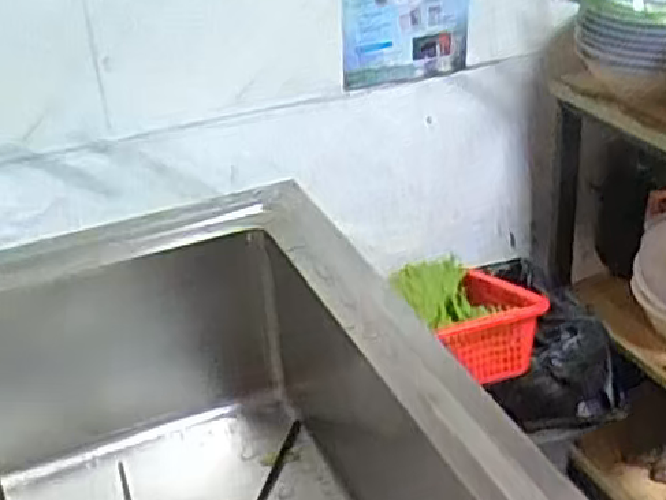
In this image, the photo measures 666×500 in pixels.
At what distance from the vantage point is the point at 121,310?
1.021 m

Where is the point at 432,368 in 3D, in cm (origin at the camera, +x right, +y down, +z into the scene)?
(8.9, 10.6, 79.0)

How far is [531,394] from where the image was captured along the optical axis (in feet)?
4.203

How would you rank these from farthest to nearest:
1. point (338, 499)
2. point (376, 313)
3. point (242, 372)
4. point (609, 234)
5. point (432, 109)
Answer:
1. point (609, 234)
2. point (432, 109)
3. point (242, 372)
4. point (338, 499)
5. point (376, 313)

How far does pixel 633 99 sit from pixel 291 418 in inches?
25.82

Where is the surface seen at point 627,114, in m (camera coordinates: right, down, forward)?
(0.426, -0.197, 1.247)

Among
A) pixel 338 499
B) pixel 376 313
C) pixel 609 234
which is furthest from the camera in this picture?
pixel 609 234

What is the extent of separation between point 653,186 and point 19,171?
0.991 metres

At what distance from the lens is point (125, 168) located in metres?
1.201

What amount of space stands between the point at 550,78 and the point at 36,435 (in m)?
0.922

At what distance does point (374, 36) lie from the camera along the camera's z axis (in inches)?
49.30

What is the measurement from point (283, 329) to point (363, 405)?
0.514ft

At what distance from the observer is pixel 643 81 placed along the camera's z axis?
1.224 meters

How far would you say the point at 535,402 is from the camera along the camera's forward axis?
1.288 meters

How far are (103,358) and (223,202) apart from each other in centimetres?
23.1

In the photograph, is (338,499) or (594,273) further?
(594,273)

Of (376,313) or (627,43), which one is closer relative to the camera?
(376,313)

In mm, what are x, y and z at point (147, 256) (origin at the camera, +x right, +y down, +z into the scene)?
(-202, 6, 978)

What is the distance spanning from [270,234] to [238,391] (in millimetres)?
293

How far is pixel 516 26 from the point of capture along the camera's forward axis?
1.327 m

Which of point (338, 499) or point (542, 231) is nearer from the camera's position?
point (338, 499)

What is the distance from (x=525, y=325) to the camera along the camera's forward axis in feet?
3.957

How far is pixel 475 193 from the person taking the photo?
150.4 cm
